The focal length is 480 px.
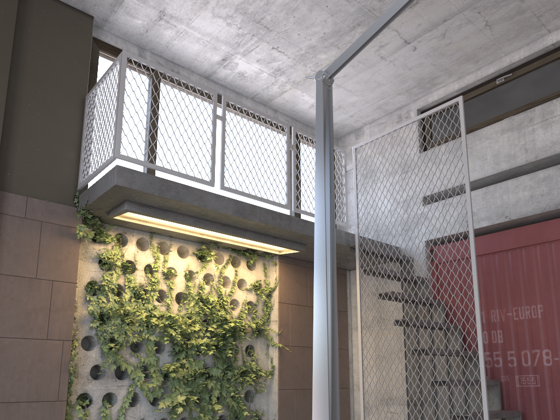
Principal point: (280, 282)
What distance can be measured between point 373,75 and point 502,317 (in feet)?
10.2

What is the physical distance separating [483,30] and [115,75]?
3676 mm

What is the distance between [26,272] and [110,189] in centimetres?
102

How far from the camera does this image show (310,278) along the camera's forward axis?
6066 mm

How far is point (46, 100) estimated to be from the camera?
14.1ft

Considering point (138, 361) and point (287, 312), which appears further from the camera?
point (287, 312)

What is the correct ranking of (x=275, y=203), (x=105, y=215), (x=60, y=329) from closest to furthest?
(x=60, y=329) < (x=105, y=215) < (x=275, y=203)

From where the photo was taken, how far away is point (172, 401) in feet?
15.2

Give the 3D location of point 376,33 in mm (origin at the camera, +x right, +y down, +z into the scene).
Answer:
(330, -851, 1638)

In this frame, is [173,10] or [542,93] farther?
[542,93]

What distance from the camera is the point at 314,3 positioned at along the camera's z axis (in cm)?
456

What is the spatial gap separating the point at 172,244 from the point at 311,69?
259 centimetres

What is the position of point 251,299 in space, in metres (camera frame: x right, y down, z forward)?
(-0.33, 0.21, 5.63)

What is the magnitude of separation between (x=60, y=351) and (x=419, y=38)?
466cm

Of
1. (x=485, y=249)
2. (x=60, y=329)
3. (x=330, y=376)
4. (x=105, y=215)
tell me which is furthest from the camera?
(x=485, y=249)

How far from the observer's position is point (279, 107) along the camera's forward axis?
20.7ft

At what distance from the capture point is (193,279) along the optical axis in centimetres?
523

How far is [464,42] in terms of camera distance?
5.08 meters

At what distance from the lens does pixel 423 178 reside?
5909 millimetres

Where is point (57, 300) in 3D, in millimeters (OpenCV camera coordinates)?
(-1898, 156, 4095)

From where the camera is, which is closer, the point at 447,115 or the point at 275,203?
the point at 275,203

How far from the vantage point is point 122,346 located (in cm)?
451

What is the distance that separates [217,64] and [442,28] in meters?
2.44
